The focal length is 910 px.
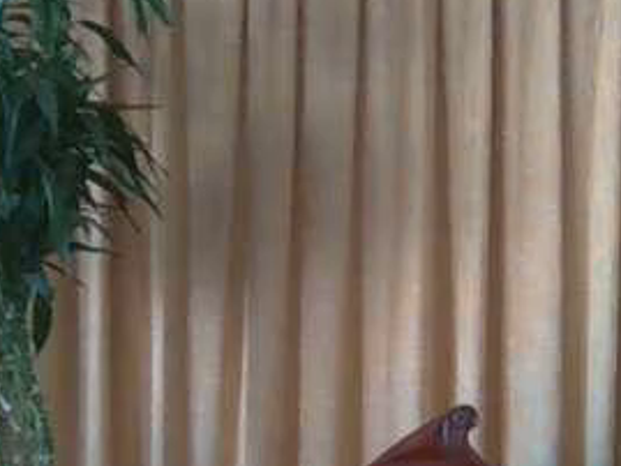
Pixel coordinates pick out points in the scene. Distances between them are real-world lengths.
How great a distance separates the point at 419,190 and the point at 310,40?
0.518 meters

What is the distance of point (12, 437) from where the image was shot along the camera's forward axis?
6.198 feet

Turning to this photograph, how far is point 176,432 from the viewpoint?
2521 millimetres

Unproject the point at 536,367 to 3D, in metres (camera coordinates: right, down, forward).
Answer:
(0.601, 0.359, 2.392)

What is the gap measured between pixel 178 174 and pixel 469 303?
89.2cm

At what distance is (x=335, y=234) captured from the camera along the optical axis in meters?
2.543

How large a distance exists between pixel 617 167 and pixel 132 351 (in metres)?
1.413

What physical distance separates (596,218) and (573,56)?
1.435 feet

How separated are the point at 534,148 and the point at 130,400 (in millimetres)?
1311

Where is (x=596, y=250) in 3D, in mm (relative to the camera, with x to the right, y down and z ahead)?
(751, 49, 2409)

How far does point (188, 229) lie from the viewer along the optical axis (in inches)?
102.39

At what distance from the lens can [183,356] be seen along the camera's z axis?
255.6 centimetres

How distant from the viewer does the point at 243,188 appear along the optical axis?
259.4 centimetres

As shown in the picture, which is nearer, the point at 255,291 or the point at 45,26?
the point at 45,26

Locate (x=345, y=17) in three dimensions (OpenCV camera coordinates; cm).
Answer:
(9.5, -58.5, 261.1)

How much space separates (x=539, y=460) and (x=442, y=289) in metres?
0.526

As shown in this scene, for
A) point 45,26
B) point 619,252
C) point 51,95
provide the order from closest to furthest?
point 51,95, point 45,26, point 619,252

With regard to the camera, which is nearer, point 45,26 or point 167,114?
point 45,26

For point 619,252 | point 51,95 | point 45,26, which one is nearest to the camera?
point 51,95

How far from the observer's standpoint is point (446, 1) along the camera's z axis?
2579mm

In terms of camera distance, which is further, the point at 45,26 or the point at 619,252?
the point at 619,252

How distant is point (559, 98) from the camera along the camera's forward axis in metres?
2.490

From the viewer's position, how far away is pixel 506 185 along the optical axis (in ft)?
8.166
